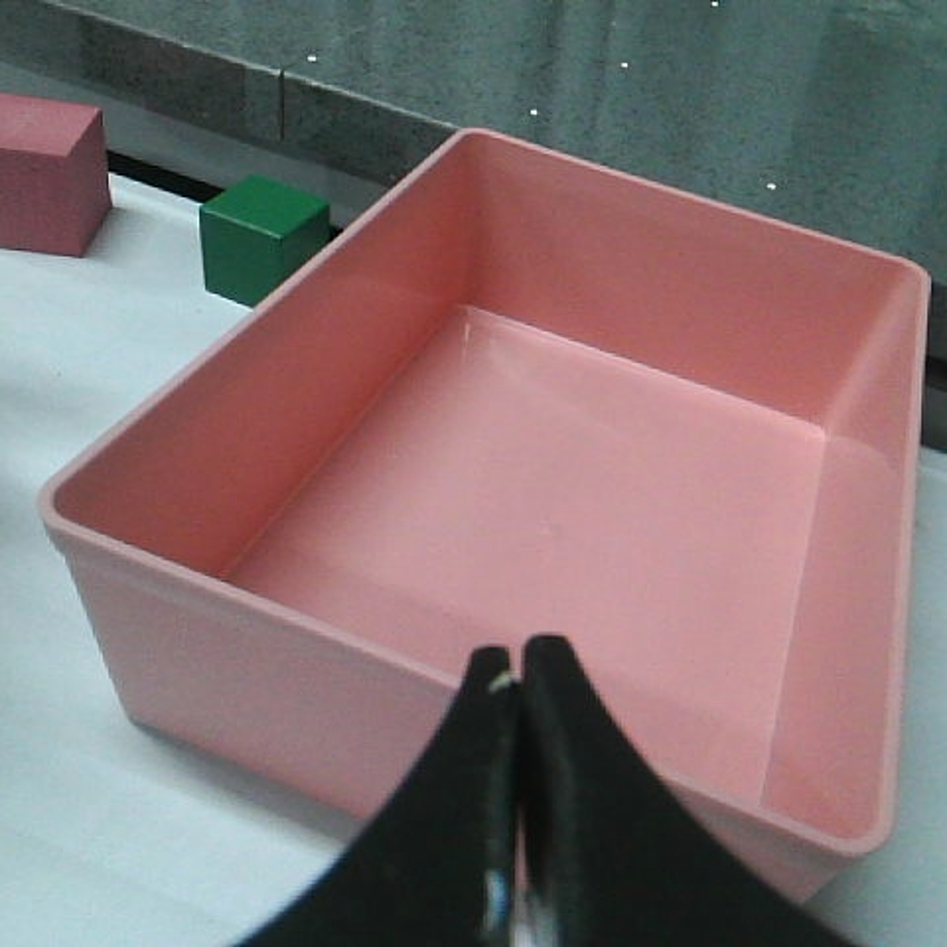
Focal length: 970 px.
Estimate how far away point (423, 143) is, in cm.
51.2
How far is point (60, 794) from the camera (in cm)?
30.7
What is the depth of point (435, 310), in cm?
51.0
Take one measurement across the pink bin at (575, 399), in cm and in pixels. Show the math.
Physical size ≈ 24.6 cm
Opposite edges: (128, 418), (909, 566)
Apparent size = √((909 - 128)² + (566 - 418)²) = 795 px
